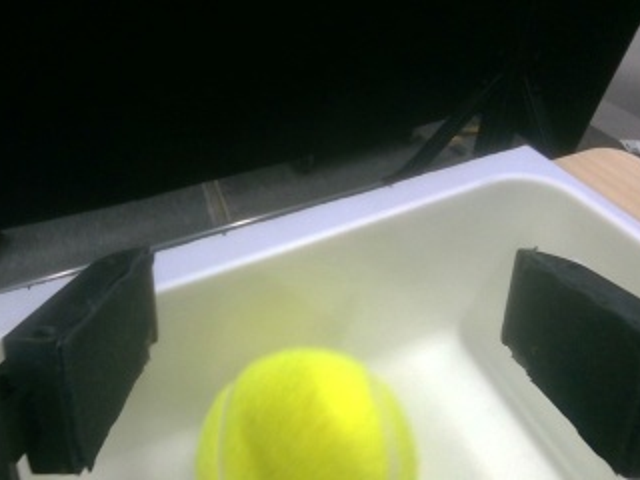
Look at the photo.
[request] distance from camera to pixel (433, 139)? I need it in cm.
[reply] Around 138.2 centimeters.
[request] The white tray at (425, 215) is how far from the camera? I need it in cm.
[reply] Estimated at 16.6 centimeters.
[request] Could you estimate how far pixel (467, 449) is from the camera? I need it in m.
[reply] Roughly 0.197 meters from the viewpoint.
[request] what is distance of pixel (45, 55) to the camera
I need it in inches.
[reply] Its depth is about 28.2 inches.
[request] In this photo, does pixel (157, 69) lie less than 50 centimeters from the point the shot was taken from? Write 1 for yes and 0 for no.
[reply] 0
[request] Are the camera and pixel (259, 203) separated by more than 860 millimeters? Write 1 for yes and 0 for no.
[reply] 1
